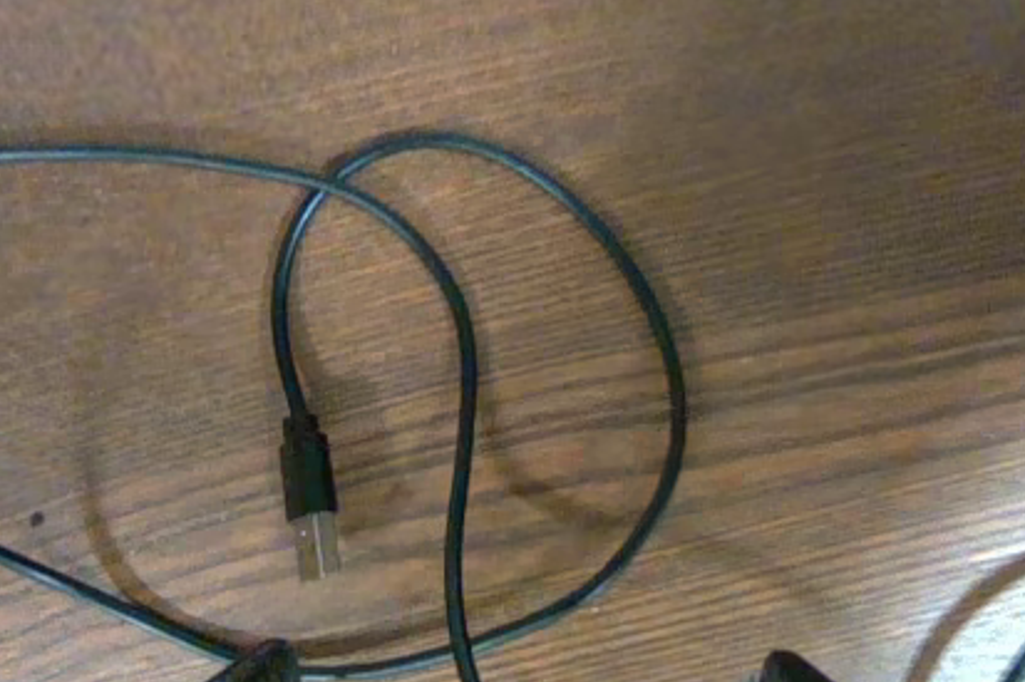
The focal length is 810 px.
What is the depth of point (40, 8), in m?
0.176
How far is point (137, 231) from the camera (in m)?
0.176
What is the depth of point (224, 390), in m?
0.176
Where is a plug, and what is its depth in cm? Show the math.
Position in the image: (304, 452)
Edges: (300, 414), (320, 579)
Span in pixels = √((320 − 300)² + (579 − 414)²) = 166 px
Physical span ≈ 3.6 cm
Depth = focal length × physical span / span in pixels = 810 × 3.6 / 166 = 17.6 cm
